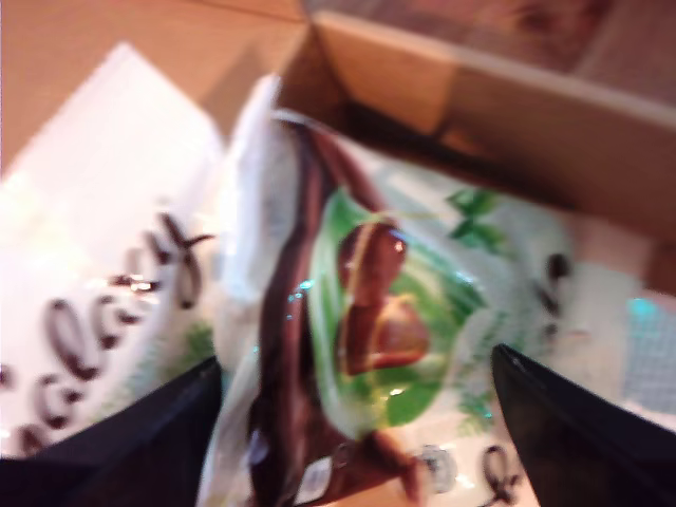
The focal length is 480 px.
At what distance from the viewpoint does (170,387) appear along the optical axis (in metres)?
0.108

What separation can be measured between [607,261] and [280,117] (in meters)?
0.119

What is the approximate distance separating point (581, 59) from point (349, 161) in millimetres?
130

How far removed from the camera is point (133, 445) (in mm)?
85

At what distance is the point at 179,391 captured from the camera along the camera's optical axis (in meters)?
0.105

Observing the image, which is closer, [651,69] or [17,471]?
[17,471]

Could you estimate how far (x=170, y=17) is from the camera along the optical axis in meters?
0.247

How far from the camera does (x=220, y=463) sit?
0.384ft

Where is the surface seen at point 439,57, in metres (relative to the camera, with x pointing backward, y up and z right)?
(-0.132, 0.056, 0.026)

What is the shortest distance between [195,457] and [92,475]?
3.5cm

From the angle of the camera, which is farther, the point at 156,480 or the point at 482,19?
the point at 482,19

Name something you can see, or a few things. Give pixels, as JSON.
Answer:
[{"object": "white-and-green bag", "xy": [371, 316]}]

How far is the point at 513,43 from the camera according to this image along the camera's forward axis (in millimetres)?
211

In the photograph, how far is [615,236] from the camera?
0.545ft

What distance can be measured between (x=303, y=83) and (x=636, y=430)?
129 mm

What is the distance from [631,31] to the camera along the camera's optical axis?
0.203 metres

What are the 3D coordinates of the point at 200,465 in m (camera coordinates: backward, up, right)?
(-0.110, -0.047, -0.033)

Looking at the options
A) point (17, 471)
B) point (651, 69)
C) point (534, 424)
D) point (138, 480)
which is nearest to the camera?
point (17, 471)
